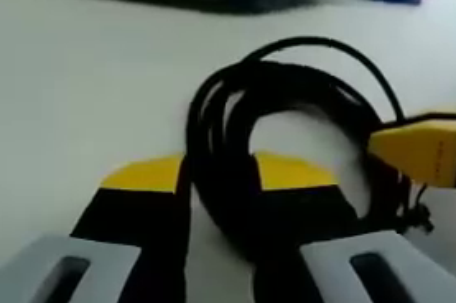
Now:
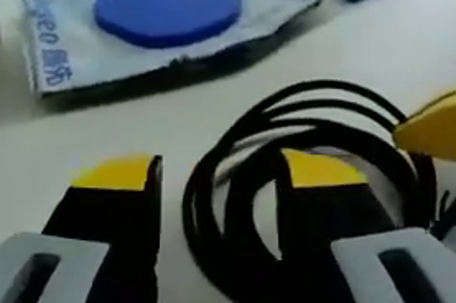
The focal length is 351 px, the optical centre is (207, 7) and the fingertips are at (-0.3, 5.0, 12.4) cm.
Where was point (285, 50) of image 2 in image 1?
[293, 13]
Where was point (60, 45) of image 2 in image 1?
out of view
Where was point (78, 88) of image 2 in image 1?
out of view
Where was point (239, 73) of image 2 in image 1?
[245, 16]
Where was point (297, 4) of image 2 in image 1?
out of view
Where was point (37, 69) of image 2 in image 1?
out of view
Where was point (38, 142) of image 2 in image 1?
[26, 14]
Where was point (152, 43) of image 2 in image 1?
out of view
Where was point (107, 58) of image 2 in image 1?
out of view
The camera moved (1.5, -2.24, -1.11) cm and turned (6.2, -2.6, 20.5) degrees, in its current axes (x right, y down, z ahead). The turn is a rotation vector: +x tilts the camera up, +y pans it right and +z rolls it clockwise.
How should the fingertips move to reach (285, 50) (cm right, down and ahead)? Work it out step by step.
Same point in image 1: (293, 13)
Lens distortion: small
Corrected for the turn = (293, 13) rotated by (-6.2, 2.6, -20.5) degrees = (313, 17)
Parallax in y = 17 - 50 = -33 px
Pixels from centre = 17 - 7 = 10 px
Depth = (focal length * move down - pixels from centre * move ahead) / parallax = (351 * (-2.24) - 10 * (-1.11)) / (-33) = (-786.24 - (-11.1)) / (-33) = -775.14 / (-33) = 23.5 cm
Right of the camera = (x - centre x) * depth / focal length = (285 - 207) * 23.5 / 351 = 5.2 cm
Down from the camera = (y - centre y) * depth / focal length = (50 - 7) * 23.5 / 351 = 2.9 cm
From the fingertips = (right, down, depth) - fingertips = (5.2, 2.9, 23.5) - (-0.3, 5.0, 12.4) = (5.5, -2.1, 11.1) cm
Between the fingers? no
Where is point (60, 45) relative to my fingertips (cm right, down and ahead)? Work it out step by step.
Same point in image 1: out of view, so can't triangulate
Depth by eye ≈ 19.3 cm
Right of the camera ≈ -8.7 cm
Down from the camera ≈ 2.2 cm
From the fingertips = (right, down, depth) - fingertips = (-8.7, 2.2, 19.3) - (-0.3, 5.0, 12.4) = (-8.4, -2.8, 6.9) cm
Between the fingers? no
